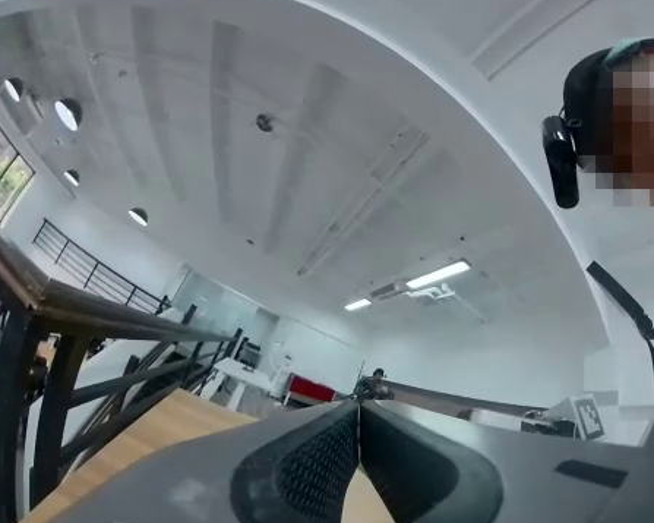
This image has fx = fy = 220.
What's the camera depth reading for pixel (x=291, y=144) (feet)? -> 10.1 ft
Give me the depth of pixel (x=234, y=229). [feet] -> 20.3 ft
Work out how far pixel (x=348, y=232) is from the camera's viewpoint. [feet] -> 12.7 ft
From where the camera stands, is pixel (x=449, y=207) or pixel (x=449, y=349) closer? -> Pixel (x=449, y=207)
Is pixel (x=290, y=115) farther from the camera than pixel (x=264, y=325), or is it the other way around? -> Pixel (x=264, y=325)
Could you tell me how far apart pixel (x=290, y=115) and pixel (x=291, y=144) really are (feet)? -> 1.4 ft
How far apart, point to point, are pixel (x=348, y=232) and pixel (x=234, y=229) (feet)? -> 12.5 ft
